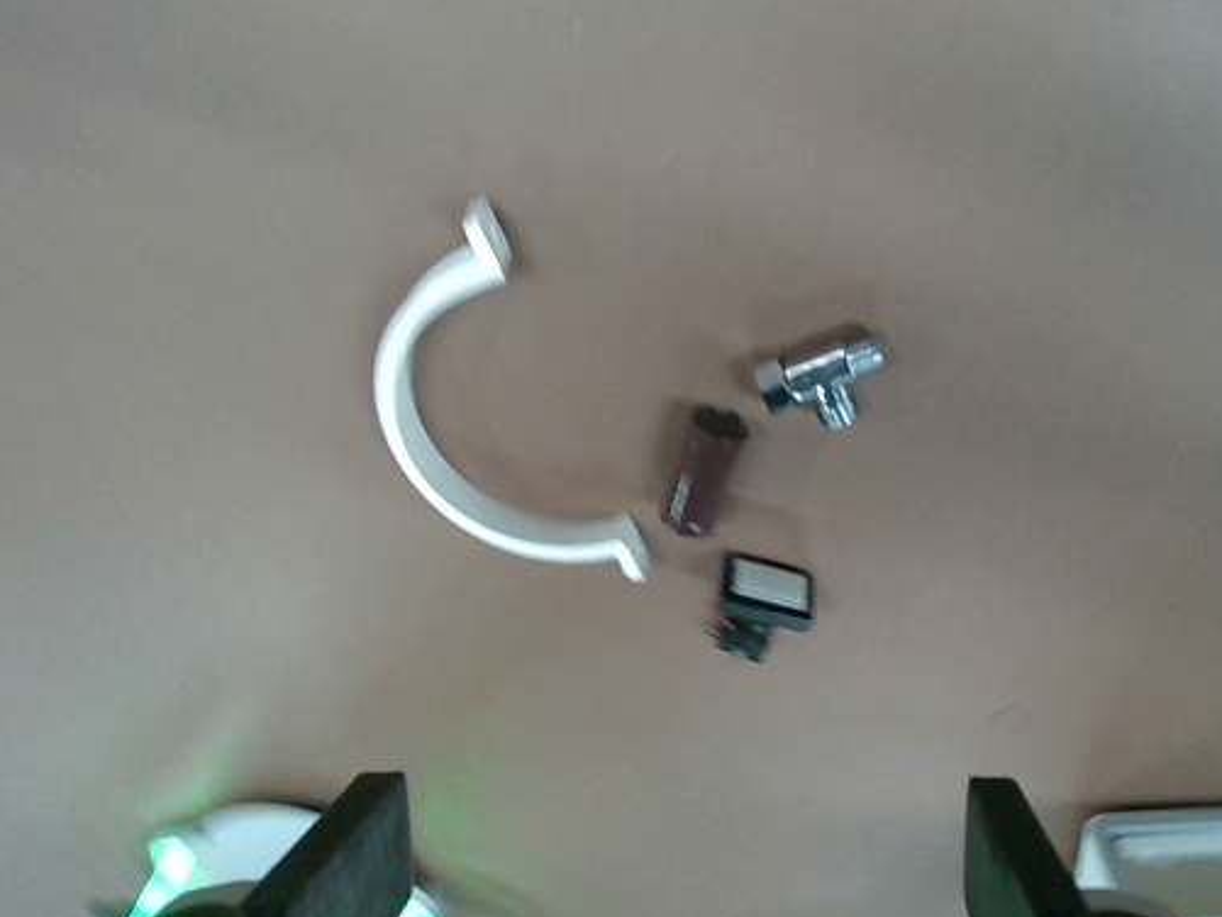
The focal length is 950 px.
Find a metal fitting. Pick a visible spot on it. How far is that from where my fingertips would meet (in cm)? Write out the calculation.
Where the fingertips would meet: at (687, 828), depth ≈ 16.4 cm
Metal fitting: at (818, 374), depth ≈ 43.4 cm
Ahead = object depth - fingertip depth = 43.4 - 16.4 = 27.0 cm
Right of the fingertips ≈ 4.3 cm
Down from the fingertips ≈ -10.7 cm
Total distance = √(ahead² + right² + down²) = √(27.0² + 4.3² + (-10.7)²) = 29.4 cm
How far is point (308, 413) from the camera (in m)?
0.469
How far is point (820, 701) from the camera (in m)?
0.572
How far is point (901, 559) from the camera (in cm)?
51.4
